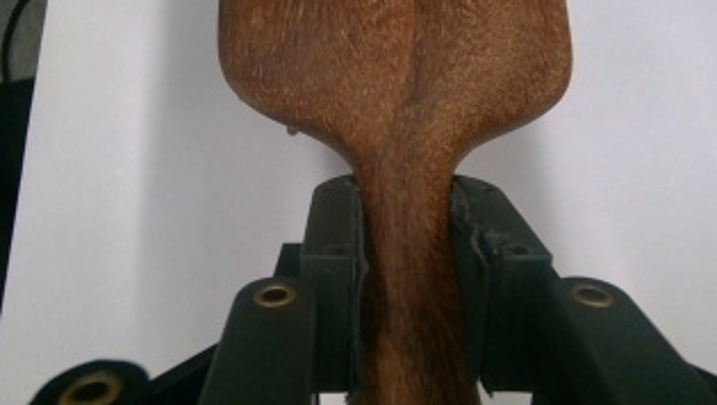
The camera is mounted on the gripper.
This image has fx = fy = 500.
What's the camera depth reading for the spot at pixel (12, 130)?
Looks like 28.1 centimetres.
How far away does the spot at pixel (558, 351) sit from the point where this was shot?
The spot at pixel (558, 351) sits about 6.2 centimetres away.
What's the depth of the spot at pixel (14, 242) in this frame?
About 17.1 centimetres.
